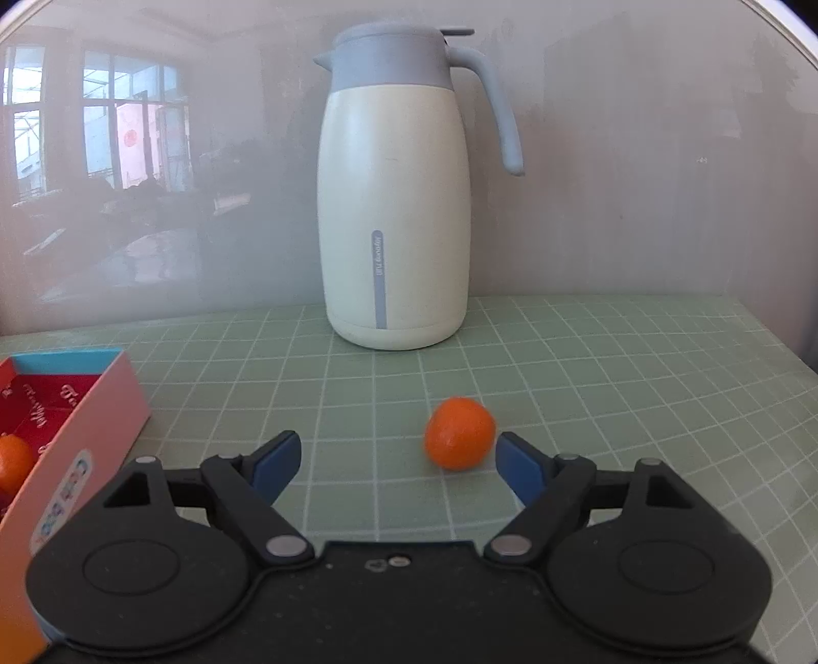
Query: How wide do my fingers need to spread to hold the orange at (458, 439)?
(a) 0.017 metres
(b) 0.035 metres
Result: b
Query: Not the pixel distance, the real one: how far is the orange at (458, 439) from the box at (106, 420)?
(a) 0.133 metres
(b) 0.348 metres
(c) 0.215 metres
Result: c
